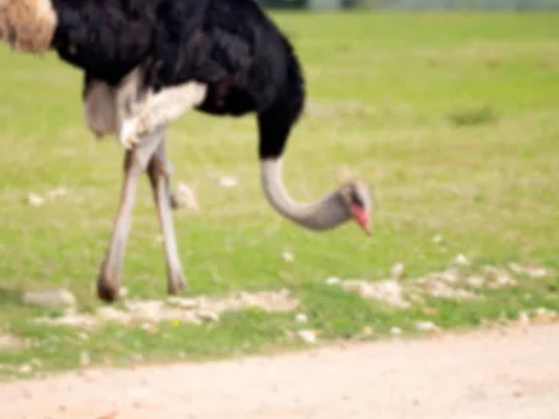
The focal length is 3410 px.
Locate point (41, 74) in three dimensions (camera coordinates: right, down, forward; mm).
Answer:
(-3333, -1890, 47692)

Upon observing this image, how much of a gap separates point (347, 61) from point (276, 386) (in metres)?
40.3

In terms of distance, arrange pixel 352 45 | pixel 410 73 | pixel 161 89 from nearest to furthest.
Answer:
pixel 161 89, pixel 410 73, pixel 352 45

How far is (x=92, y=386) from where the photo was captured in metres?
12.8

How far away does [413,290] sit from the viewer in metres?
16.3

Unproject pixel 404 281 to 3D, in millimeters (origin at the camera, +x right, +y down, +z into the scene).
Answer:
(611, 355, 16702)

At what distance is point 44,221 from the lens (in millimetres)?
22075

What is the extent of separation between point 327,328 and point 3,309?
1831 millimetres

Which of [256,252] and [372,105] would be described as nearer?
[256,252]

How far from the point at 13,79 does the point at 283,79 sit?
2808 centimetres

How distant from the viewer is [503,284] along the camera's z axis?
16.8m

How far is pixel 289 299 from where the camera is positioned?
15.8 meters

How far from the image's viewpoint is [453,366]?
44.9 ft

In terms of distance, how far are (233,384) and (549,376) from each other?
4.26 feet

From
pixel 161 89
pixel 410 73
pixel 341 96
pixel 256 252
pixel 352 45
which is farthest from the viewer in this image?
pixel 352 45

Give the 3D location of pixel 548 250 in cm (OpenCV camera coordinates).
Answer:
(161, 24, 2045)

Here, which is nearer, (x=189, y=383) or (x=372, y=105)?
(x=189, y=383)

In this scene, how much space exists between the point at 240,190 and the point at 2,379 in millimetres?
11979

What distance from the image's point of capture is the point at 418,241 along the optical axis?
68.7 feet

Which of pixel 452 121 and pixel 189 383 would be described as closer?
pixel 189 383

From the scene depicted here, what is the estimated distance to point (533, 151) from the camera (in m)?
29.5

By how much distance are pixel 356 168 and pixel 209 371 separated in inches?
562

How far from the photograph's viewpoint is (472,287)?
54.6 ft
